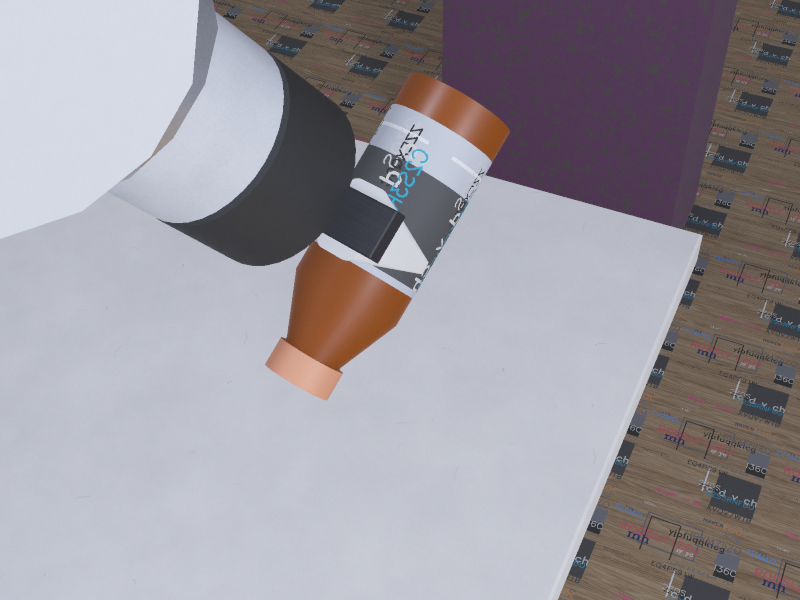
(1) Is the camera closer to the bottle located at [424, 185] than to point [2, 111]? Answer in JSON.
Solution: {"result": false}
(2) Between the bottle located at [424, 185] and point [85, 153], what's the distance, in centimeters? Answer in JSON.
Solution: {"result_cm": 18.3}
(3) For the log: distance between point [344, 203] and point [477, 90], in centimeters? Answer in JSON.
Solution: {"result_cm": 159.2}
(4) How far is point [477, 90] from me, looking through this camera, in centimeters? Answer in JSON.
Solution: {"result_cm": 198.4}
